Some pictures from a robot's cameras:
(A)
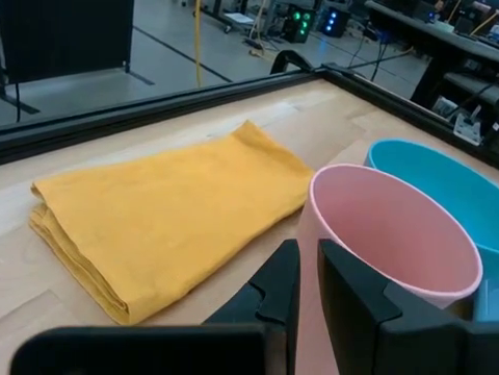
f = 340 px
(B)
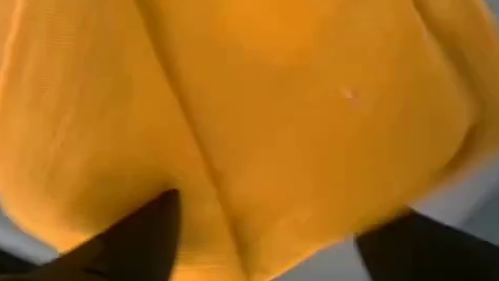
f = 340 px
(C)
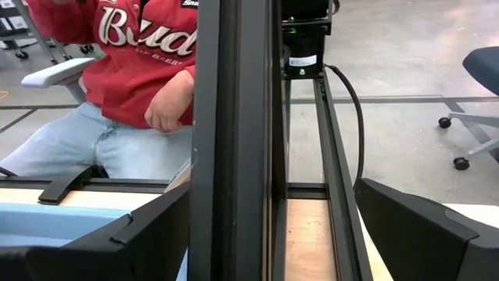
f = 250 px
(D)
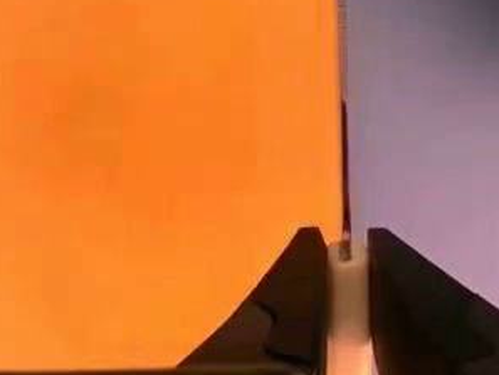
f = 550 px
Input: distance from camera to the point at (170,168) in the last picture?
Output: 144 millimeters.
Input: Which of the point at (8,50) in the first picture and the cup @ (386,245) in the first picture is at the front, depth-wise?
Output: The cup @ (386,245) in the first picture.
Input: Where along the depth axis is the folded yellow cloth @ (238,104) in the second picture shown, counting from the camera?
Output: 103 millimeters.
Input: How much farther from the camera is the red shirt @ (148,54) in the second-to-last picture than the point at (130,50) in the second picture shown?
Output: 565 millimeters.
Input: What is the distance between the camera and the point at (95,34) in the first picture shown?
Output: 1922 millimeters.
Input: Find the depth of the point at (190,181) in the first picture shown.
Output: 279 millimeters.
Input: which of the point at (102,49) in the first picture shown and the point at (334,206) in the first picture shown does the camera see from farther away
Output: The point at (102,49) in the first picture shown.
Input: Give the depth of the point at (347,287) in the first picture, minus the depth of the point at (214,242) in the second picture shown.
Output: -40 millimeters.
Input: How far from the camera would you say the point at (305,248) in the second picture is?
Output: 112 millimeters.
